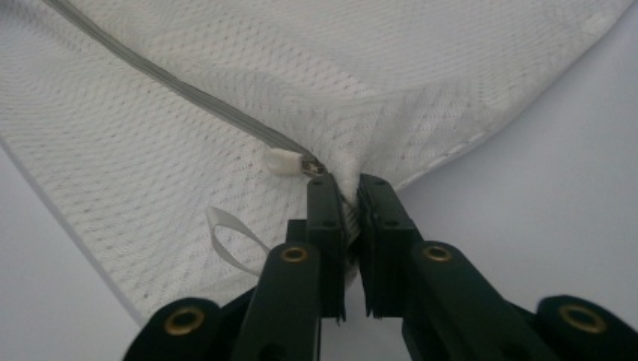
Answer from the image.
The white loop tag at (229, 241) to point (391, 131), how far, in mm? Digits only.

91

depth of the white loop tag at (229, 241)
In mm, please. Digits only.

146

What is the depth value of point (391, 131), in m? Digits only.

0.16

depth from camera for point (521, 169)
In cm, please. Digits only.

17

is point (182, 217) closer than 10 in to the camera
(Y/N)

Y

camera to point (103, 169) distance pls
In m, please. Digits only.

0.18

